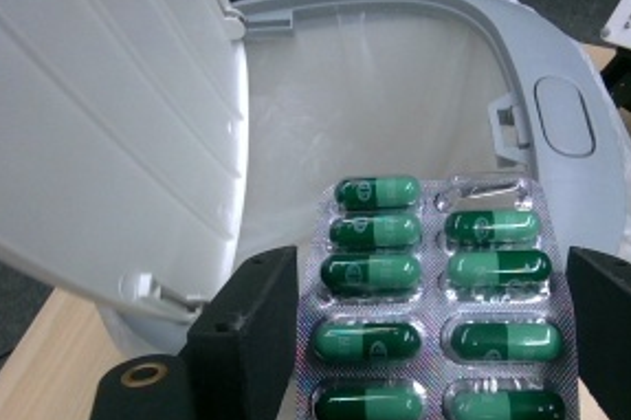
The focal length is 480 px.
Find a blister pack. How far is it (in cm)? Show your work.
Position in the image: (438, 407)
Edges: (297, 343), (574, 343)
Span in the image = 574 - 297 = 277 px
Physical span ~ 5.1 cm
Depth = focal length * physical span / span in the image = 480 * 5.1 / 277 = 8.8 cm
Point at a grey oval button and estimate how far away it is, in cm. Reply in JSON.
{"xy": [561, 111], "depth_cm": 19.4}
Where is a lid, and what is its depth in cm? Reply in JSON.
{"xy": [86, 78], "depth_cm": 13.1}
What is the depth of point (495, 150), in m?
0.198
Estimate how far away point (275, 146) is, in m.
0.275
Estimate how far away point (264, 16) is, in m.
0.234
